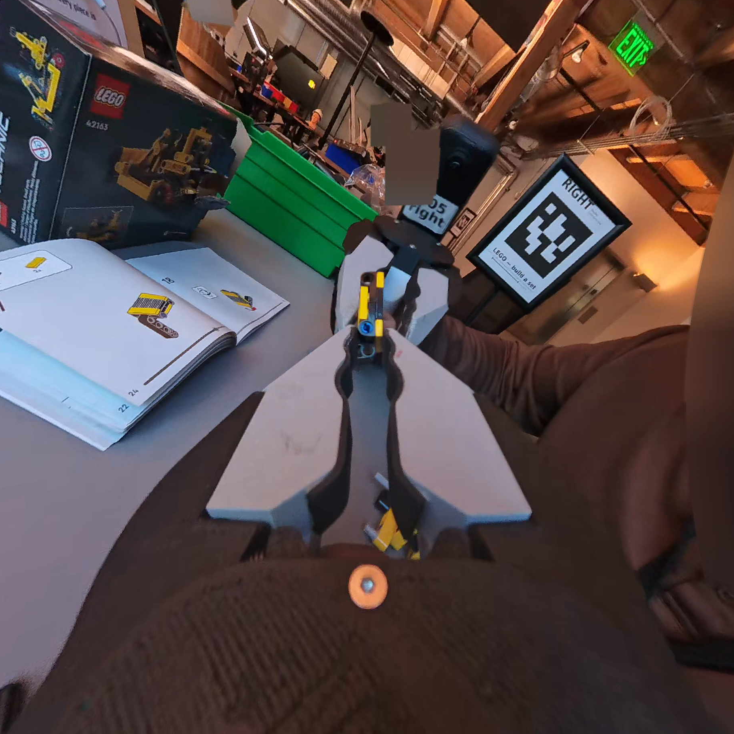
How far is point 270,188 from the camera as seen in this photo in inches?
17.16

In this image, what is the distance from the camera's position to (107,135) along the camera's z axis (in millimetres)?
186

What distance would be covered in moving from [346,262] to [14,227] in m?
0.201

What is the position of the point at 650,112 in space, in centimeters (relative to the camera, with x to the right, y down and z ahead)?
(285.9, -258.4, 316.8)

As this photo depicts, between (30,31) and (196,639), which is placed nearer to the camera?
(196,639)

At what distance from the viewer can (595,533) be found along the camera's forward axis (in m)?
0.061

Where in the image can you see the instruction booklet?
(111,330)

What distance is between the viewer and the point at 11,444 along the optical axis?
13.0 centimetres

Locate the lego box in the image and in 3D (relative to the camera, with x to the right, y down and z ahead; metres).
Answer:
[90, 142], at (-0.154, -0.126, 0.180)

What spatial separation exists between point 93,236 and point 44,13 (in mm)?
113

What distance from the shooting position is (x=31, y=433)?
13.7cm

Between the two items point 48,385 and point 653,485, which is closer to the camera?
point 48,385

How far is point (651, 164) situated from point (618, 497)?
6.201m

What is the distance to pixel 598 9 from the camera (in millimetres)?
2776

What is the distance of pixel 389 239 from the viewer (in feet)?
0.785

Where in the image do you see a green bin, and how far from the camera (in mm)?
(290, 209), 446 mm

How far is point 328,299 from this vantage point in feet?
1.424

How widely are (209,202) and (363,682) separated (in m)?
0.340

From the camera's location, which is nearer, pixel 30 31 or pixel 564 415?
pixel 30 31

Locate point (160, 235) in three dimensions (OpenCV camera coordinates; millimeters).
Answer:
(-186, -119, 291)
